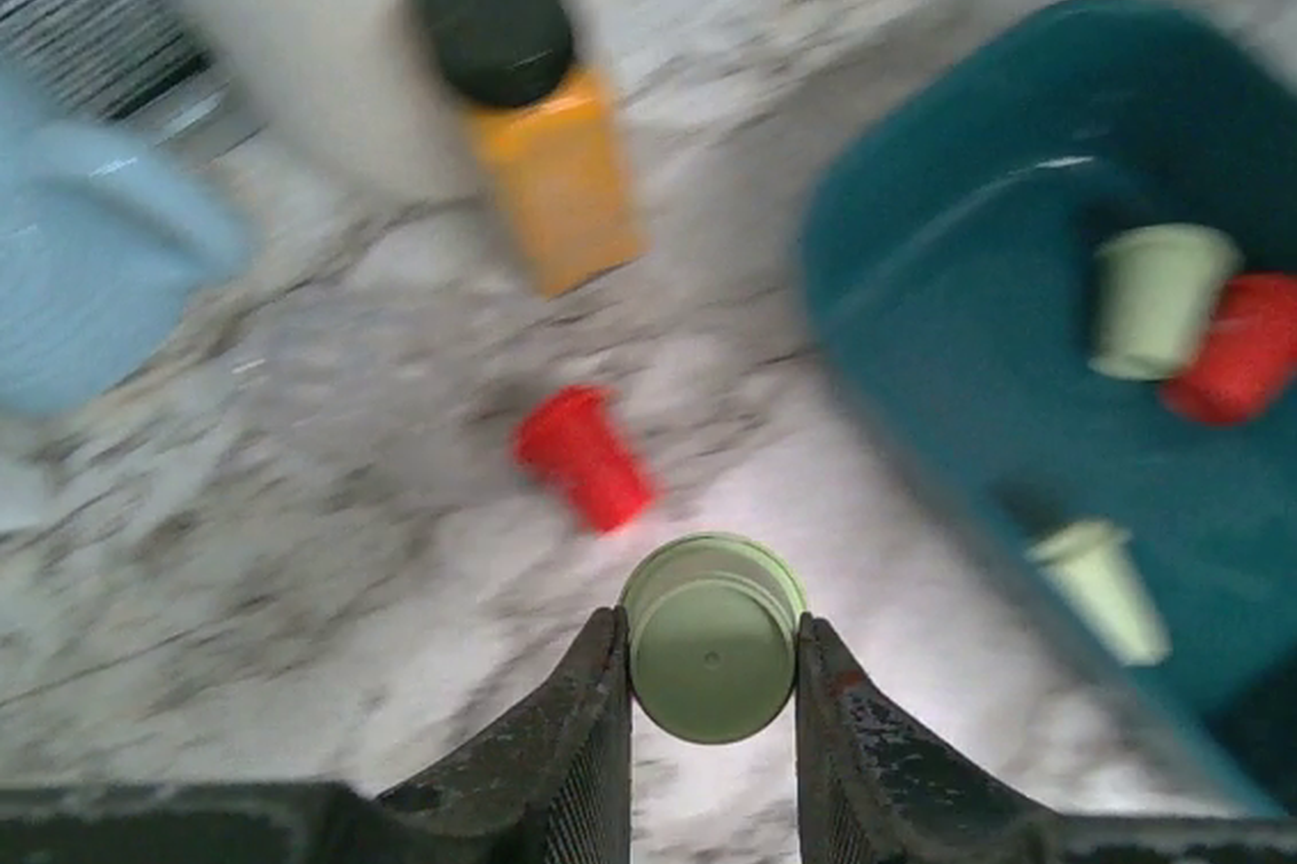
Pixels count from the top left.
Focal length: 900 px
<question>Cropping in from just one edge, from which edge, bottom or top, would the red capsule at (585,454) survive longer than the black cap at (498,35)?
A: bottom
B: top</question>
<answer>B</answer>
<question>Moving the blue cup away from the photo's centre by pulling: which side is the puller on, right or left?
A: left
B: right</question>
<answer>A</answer>
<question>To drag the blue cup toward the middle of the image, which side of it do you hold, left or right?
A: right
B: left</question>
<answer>A</answer>
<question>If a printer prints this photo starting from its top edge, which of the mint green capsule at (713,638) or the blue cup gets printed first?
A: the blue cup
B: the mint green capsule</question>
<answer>A</answer>
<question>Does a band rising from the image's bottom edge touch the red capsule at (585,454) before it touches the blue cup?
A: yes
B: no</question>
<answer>A</answer>
